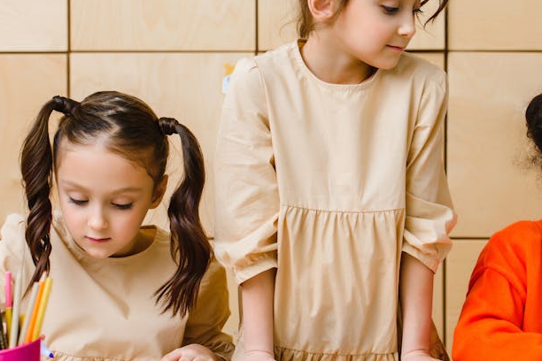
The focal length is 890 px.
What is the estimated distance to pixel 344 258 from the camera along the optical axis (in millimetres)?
1479

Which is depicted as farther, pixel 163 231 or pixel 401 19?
pixel 163 231

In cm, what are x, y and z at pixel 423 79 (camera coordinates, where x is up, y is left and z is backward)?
(18, -26, -152)

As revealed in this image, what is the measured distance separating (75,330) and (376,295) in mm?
522

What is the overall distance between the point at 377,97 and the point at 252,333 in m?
0.45

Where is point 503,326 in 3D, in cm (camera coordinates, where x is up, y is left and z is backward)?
(-24, -39, -147)

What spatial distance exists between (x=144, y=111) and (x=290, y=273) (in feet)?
1.33

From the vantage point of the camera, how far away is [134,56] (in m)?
2.44

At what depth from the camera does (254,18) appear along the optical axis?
7.91 feet

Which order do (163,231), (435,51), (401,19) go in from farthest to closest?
(435,51) → (163,231) → (401,19)

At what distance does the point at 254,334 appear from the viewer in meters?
1.48

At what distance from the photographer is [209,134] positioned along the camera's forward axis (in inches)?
96.3

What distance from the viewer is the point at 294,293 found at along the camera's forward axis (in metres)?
1.50

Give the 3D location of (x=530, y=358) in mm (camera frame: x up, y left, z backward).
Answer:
(-275, -400, -1349)

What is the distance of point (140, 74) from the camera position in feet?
8.03

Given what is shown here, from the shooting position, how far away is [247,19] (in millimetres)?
2412

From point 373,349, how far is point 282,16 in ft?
3.78

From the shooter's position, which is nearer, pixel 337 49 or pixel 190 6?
pixel 337 49

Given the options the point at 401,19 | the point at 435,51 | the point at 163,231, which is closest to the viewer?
the point at 401,19

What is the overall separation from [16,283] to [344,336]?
626 mm

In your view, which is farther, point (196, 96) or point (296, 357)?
point (196, 96)

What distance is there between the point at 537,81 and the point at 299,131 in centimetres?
109

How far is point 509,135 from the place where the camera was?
2360 millimetres
